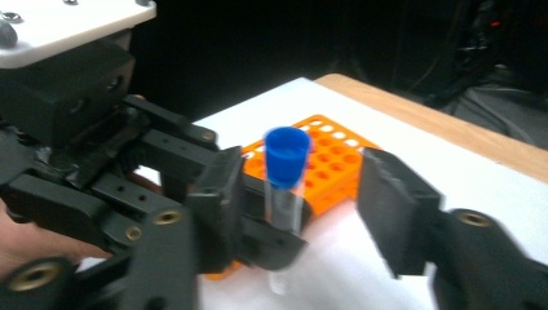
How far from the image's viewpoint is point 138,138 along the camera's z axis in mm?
151

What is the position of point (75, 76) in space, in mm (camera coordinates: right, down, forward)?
(-85, -34, 120)

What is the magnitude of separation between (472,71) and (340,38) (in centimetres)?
80.2

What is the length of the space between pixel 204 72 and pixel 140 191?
1.11 metres

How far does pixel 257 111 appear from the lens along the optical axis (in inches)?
21.04

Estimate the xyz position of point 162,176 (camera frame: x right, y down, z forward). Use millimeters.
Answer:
(-69, 14, 175)

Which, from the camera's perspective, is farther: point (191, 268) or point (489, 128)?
point (489, 128)

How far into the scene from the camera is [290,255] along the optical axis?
121 mm

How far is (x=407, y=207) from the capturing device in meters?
0.07

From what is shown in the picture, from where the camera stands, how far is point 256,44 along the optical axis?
128.2cm

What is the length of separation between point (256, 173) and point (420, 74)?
143.3 centimetres

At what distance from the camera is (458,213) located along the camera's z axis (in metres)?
0.07

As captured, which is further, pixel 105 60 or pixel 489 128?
pixel 489 128

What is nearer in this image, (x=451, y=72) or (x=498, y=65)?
(x=451, y=72)

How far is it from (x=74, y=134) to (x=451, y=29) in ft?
5.00

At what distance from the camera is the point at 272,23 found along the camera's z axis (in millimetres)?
1302

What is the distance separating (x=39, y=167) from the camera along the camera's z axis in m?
0.12
